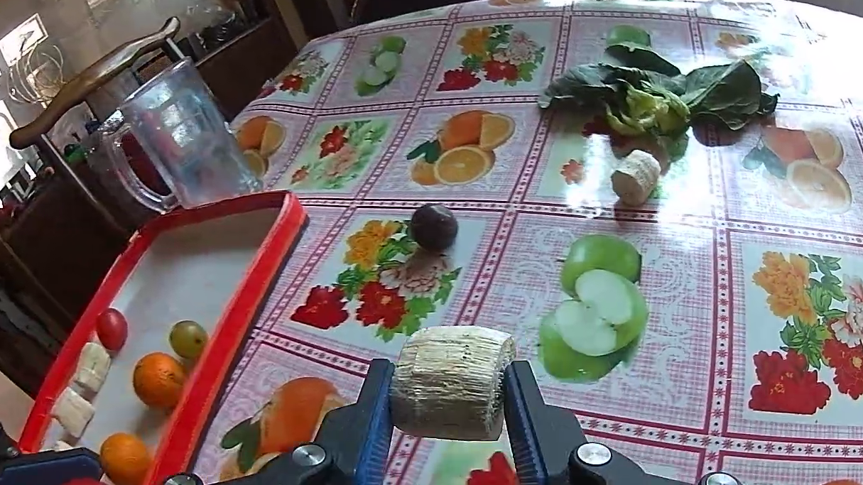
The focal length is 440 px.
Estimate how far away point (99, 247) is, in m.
0.955
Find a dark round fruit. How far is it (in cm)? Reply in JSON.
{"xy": [433, 224], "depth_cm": 24.7}
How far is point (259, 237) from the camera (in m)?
0.320
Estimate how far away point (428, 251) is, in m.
0.261
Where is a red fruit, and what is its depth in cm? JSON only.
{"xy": [109, 327], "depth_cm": 27.5}
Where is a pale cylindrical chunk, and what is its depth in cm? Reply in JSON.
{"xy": [449, 368], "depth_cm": 10.7}
